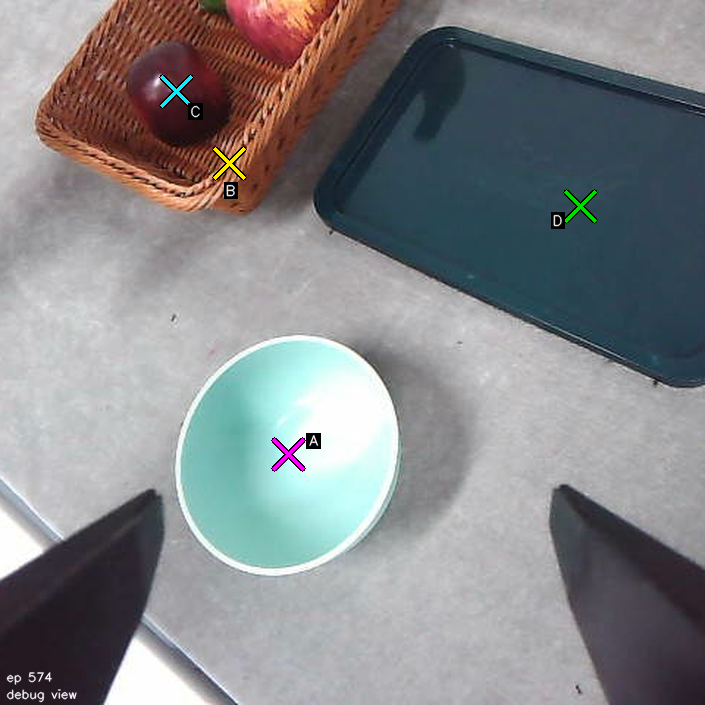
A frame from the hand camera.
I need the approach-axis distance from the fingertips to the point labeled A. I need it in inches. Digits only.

9.2

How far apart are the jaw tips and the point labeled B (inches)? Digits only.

12.7

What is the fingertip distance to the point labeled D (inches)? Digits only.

12.2

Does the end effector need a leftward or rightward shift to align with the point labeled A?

left

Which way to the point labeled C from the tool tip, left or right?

left

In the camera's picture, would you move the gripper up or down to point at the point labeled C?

up

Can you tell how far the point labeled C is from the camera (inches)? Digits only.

17.6

